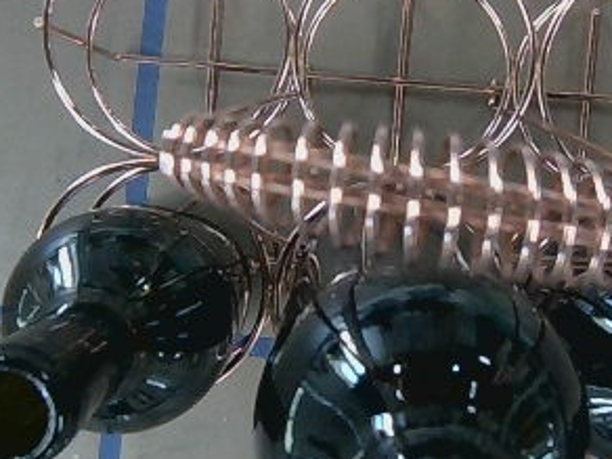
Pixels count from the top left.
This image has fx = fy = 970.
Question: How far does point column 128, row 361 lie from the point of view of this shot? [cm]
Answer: ~26 cm

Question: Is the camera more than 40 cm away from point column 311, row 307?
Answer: nope

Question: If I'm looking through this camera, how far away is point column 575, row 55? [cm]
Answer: ~45 cm

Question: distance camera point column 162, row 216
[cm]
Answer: ~31 cm

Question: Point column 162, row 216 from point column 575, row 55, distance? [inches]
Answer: ~9 in

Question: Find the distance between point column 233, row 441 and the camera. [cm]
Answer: ~47 cm

